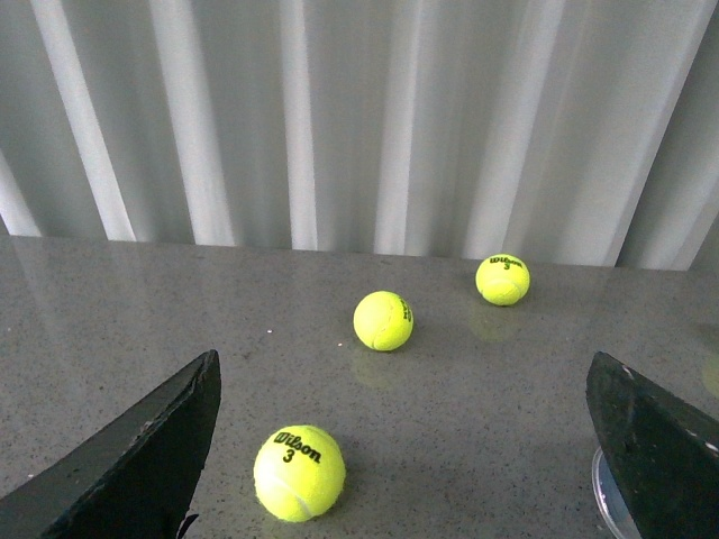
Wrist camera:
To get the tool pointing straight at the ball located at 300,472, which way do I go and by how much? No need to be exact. Left by 5 centimetres; down by 21 centimetres.
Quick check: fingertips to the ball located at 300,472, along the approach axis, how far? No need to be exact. 12 centimetres.
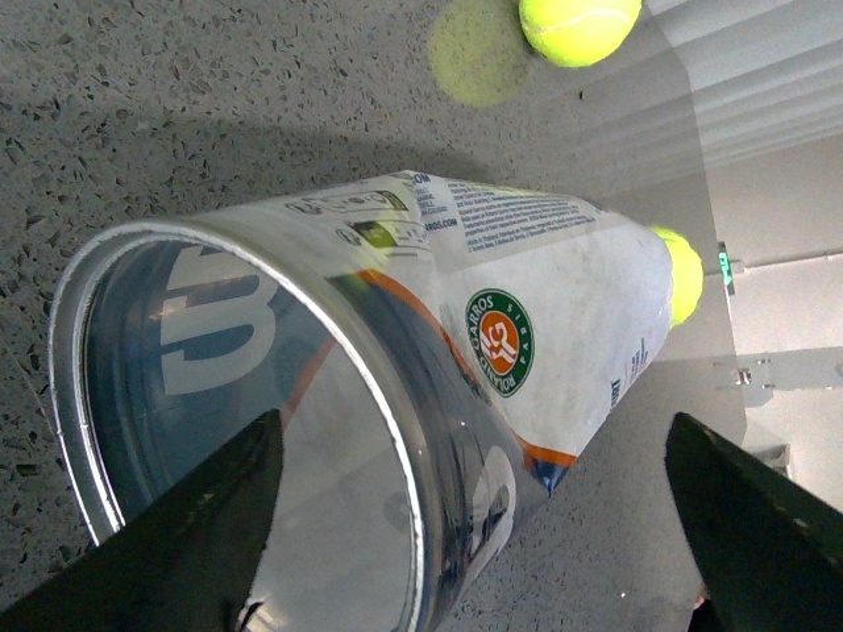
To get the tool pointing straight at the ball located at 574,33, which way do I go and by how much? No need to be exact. Right by 8 centimetres; up by 6 centimetres.
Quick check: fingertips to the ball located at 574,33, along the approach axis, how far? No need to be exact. 25 centimetres.
